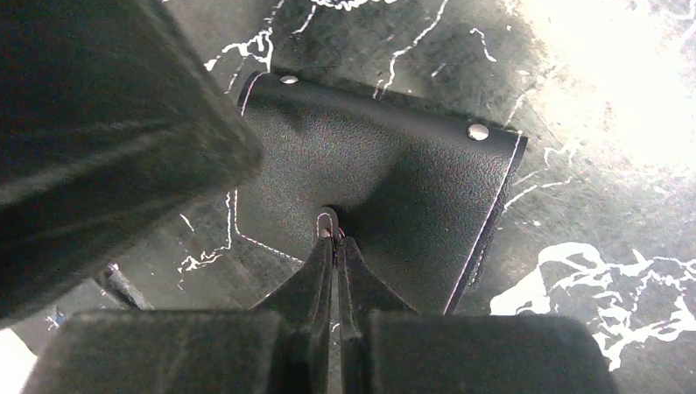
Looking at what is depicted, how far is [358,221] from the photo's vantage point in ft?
0.489

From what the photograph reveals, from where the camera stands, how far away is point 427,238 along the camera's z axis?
0.456ft

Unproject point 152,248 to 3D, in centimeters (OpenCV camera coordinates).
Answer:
(-11.3, 3.0, 21.7)

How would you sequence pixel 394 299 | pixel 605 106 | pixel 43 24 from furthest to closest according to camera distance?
1. pixel 605 106
2. pixel 394 299
3. pixel 43 24

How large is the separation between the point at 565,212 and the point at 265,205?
0.118 m

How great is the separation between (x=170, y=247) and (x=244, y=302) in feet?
0.173

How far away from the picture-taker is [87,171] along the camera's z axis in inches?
2.68

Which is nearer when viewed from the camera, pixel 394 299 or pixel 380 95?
pixel 394 299

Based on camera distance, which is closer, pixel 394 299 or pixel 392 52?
pixel 394 299

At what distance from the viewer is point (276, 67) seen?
0.156 metres

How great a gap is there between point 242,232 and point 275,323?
145 millimetres

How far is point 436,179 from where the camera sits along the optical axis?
132mm

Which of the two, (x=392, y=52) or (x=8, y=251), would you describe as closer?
(x=8, y=251)

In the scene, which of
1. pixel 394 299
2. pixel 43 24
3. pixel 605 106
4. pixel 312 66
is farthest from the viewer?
pixel 312 66

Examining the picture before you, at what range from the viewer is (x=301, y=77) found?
0.154m

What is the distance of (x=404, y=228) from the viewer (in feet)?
0.466

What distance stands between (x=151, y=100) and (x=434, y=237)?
0.331ft

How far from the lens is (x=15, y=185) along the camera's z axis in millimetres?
55

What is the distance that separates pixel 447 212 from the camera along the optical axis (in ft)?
0.436

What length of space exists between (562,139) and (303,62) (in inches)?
3.96

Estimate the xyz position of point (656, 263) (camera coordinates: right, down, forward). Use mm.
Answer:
(110, 24, 137)

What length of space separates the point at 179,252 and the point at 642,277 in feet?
0.703

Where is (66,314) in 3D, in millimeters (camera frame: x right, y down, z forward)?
(-208, 87, 273)
